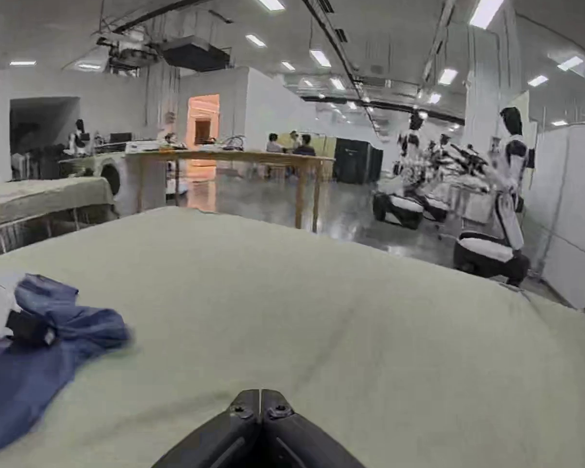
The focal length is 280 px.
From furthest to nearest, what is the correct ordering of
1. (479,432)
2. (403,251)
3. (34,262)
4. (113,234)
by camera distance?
(403,251), (113,234), (34,262), (479,432)

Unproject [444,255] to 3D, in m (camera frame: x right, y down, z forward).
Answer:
(1.637, 0.180, 2.686)

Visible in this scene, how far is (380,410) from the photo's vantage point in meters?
0.292

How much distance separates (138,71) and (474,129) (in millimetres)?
8430

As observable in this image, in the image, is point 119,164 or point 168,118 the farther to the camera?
point 168,118

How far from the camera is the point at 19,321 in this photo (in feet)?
0.888

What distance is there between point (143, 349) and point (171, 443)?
17.1cm

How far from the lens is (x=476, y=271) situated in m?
1.997

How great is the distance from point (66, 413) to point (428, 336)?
597mm

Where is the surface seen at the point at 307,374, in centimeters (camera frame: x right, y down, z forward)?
(2.4, 19.3, 34.6)

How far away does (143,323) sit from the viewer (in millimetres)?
404

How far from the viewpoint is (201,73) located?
22.275 feet

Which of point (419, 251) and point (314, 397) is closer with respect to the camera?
point (314, 397)

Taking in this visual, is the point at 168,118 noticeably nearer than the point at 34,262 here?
No

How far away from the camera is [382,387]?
1.090 ft

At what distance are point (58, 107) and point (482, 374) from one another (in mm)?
8007

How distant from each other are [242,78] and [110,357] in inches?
296.99

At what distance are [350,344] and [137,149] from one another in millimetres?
2577

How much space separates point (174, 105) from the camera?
707.1 cm

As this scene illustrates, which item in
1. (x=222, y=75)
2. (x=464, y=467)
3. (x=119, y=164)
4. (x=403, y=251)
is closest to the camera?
(x=464, y=467)

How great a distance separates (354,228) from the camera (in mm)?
3321

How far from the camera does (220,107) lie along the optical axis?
687.0cm

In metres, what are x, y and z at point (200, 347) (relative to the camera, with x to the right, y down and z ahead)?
(-0.138, 0.169, 0.371)
